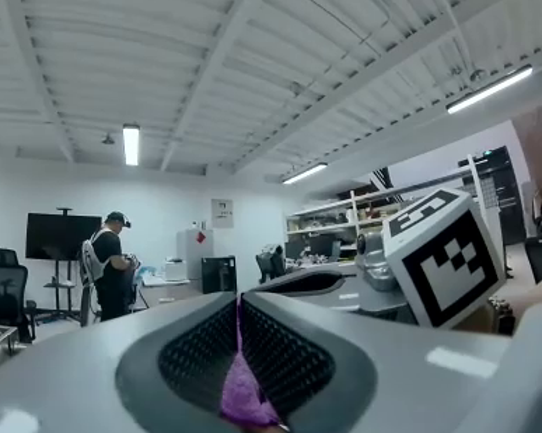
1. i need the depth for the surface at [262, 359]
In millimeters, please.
About 91 millimeters.
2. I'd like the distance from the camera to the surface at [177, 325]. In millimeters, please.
About 69 millimeters.
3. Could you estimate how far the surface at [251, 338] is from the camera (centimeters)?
About 9.8 centimeters.
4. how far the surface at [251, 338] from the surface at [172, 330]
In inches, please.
About 1.7 inches.
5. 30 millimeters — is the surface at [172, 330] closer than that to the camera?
No.
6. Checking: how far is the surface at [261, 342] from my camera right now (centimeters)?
About 9.2 centimeters.
